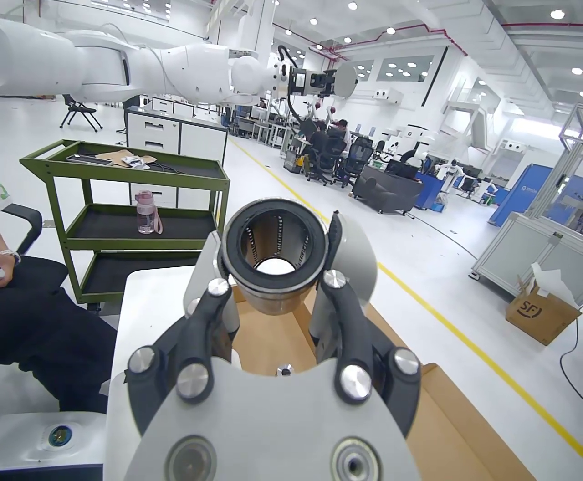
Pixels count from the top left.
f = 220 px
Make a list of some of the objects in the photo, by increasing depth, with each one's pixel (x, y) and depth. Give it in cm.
- brown cardboard box: [448, 439], 37.5 cm
- green utility cart: [110, 231], 100.9 cm
- pink water bottle: [149, 221], 107.2 cm
- white drawer cabinet: [146, 132], 150.9 cm
- white drawer cabinet: [202, 141], 167.2 cm
- white drawer cabinet: [163, 196], 189.0 cm
- white drawer cabinet: [188, 198], 196.2 cm
- black office chair: [359, 156], 454.5 cm
- black office chair: [326, 161], 456.5 cm
- black office chair: [469, 184], 574.3 cm

